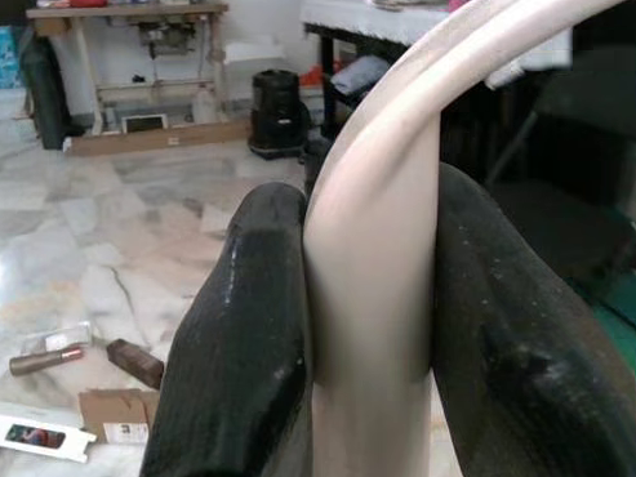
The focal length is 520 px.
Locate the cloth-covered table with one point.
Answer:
(434, 17)

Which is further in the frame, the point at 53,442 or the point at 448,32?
the point at 53,442

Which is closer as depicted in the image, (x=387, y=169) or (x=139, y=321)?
(x=387, y=169)

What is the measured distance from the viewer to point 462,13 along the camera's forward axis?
0.07 metres

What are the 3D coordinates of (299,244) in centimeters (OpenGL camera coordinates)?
(-0.3, -0.1, -7.3)

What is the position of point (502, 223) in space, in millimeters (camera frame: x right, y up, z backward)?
(27, 2, -76)

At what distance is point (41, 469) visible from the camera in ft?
3.32

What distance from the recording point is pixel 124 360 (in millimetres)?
1227

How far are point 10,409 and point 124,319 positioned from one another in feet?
1.18

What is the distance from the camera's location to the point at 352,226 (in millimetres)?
69

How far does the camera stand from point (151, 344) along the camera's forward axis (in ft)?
4.35

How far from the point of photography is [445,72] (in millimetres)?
62

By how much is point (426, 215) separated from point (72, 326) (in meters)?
1.49

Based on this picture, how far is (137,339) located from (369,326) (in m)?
1.38

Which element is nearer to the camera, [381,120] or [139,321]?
[381,120]

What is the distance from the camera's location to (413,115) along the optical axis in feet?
0.21

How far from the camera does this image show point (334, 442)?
8.7 centimetres
